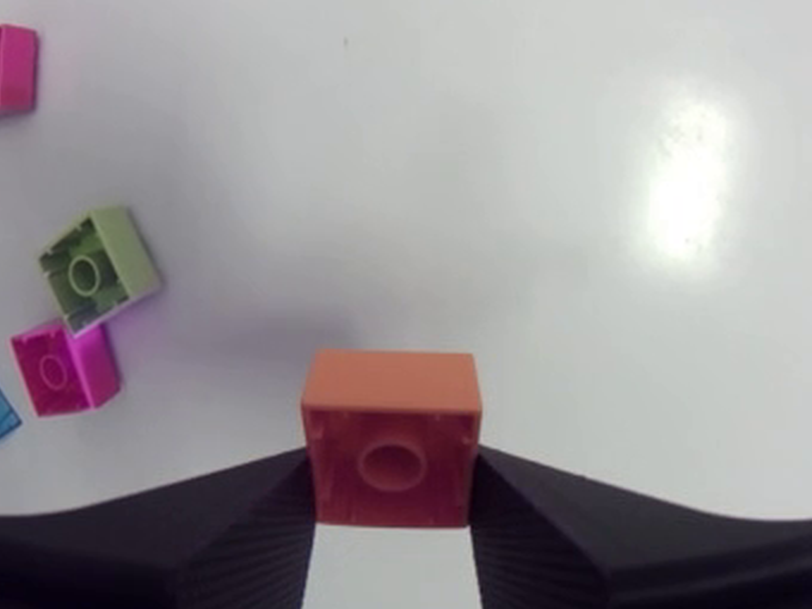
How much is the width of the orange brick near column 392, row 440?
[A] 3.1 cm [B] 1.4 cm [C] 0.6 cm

[A] 3.1 cm

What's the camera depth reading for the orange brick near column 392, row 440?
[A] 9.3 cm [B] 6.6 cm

[A] 9.3 cm

